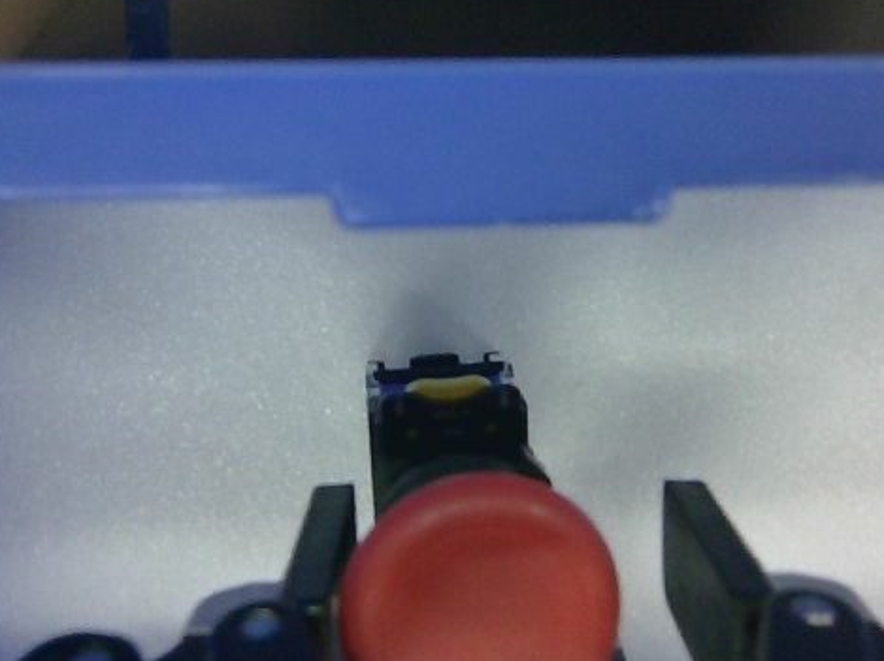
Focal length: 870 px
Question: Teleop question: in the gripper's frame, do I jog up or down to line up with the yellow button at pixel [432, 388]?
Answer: up

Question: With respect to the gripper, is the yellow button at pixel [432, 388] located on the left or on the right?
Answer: left

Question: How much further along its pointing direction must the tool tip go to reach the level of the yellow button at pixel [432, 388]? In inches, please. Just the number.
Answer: 0.3

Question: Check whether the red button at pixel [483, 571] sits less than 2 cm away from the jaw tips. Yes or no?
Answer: No

